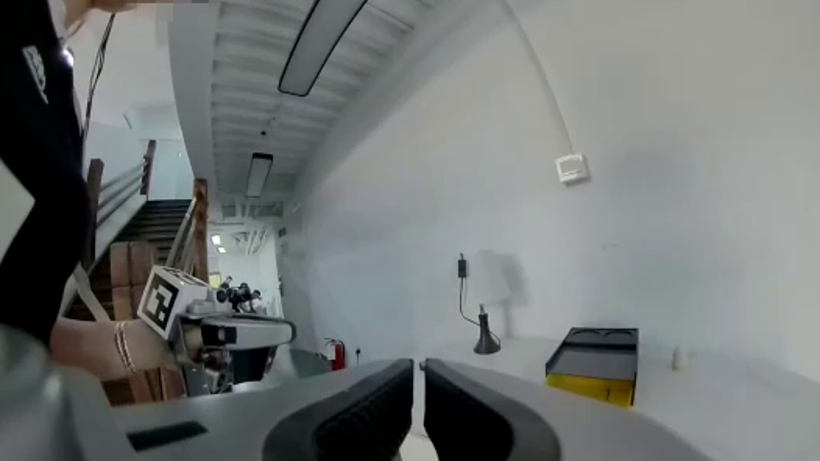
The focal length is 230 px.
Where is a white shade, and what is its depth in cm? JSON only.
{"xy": [487, 279], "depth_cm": 74.5}
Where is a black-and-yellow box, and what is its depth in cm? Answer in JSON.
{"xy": [594, 363], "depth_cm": 44.2}
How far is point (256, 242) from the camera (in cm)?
402.5
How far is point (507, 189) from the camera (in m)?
0.88
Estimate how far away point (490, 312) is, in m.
0.97
